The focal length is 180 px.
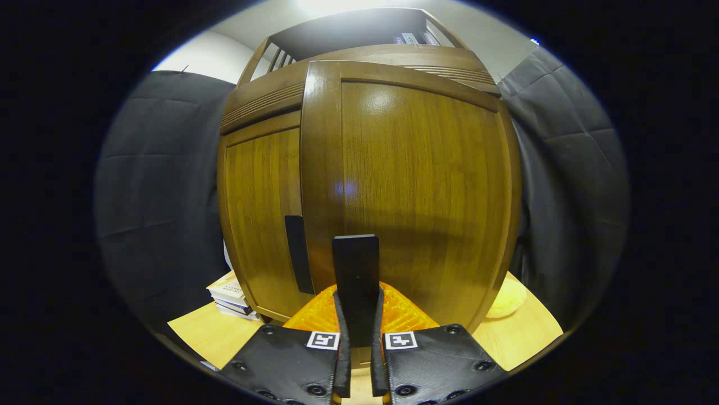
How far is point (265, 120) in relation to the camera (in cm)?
25.9

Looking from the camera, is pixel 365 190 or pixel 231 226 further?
pixel 231 226

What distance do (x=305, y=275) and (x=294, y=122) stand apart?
0.269 meters

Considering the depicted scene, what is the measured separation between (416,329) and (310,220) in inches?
5.03

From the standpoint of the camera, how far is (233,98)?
267 millimetres

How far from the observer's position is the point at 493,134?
0.542 ft

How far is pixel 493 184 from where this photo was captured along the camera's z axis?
0.180 m

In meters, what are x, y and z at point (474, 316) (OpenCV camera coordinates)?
(0.212, 0.233, 0.228)

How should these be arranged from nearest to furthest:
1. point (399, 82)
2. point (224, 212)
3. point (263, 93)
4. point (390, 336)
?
1. point (390, 336)
2. point (399, 82)
3. point (263, 93)
4. point (224, 212)

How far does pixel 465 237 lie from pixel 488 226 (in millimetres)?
39

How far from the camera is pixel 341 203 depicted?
158 mm

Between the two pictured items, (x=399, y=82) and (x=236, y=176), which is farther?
(x=236, y=176)

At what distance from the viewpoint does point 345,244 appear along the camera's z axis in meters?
0.116

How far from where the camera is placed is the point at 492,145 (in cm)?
16.9

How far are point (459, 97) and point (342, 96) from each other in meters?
0.135

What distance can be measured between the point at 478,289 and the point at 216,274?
1.209 meters

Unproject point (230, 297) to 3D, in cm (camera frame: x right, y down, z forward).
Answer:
(-40.9, 32.0, 38.6)

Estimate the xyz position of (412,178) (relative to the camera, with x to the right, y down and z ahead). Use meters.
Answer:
(0.051, -0.031, 0.172)

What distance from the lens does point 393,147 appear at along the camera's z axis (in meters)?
0.163

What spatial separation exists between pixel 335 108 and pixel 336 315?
18.8 cm

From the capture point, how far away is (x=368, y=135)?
0.157 meters

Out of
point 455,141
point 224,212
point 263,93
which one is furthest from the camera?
point 224,212

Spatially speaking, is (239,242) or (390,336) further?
(239,242)
